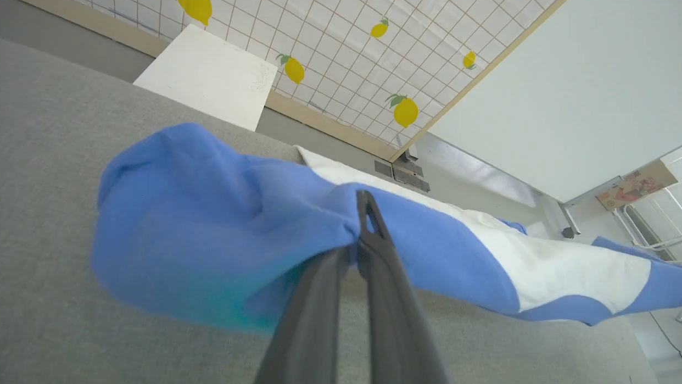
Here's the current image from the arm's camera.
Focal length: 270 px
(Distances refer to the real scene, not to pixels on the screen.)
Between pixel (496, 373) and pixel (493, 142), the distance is 104.2 cm.
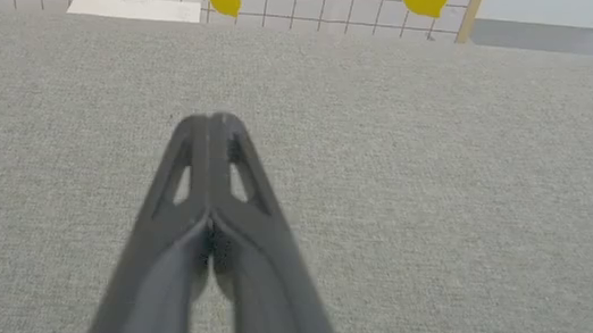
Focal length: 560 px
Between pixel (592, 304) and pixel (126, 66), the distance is 27.9 cm.
